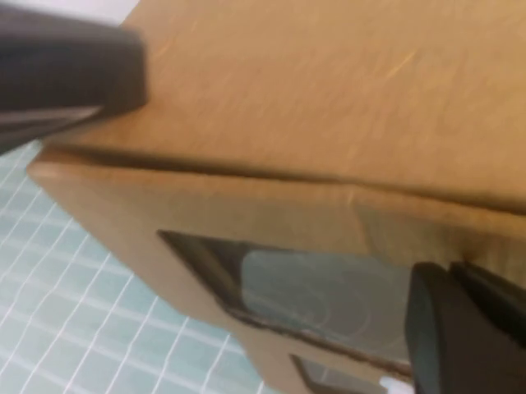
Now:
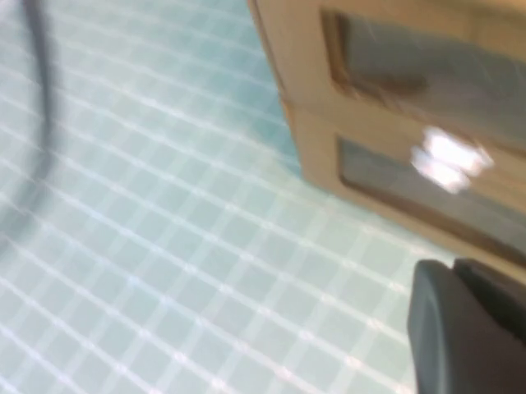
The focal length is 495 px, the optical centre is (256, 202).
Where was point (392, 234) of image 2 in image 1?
out of view
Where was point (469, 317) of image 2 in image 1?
on the gripper
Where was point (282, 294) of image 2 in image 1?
out of view
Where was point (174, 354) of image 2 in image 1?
out of view
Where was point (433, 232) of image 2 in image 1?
out of view
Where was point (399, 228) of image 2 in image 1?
out of view
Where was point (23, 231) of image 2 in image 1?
out of view
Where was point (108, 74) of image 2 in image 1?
[50, 269]
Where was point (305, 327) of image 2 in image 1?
out of view
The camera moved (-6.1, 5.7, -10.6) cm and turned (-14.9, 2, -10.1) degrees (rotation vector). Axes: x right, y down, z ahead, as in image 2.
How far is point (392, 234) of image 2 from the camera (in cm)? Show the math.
Match in image 1: out of view, so can't triangulate
Depth by eye ≈ 48.4 cm
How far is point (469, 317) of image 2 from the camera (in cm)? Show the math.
Match in image 1: it moves with the camera, so can't triangulate
Depth by eye ≈ 7.5 cm
